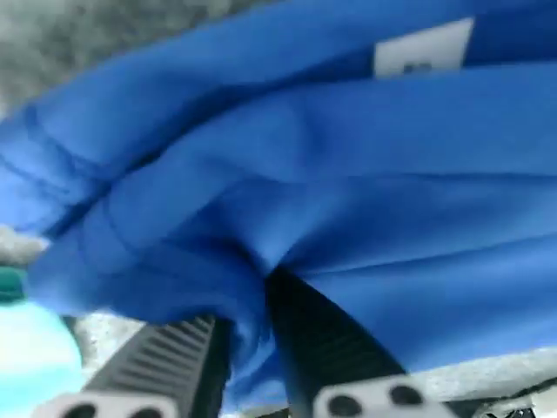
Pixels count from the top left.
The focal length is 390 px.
**Question:** depth from camera for the point at column 396, row 369
**Answer:** About 8.5 cm from the camera.

**Question:** Does the point at column 130, row 349 fall at a range of less than 5.3 cm from the camera?
**Answer:** no

**Question:** How long would a straight line from the point at column 396, row 369 to the point at column 185, row 400 be?
**Answer:** Roughly 4.4 cm.

**Question:** Of the point at column 211, row 359 and the point at column 39, row 374, is the latter farther from the camera?
**Answer:** yes

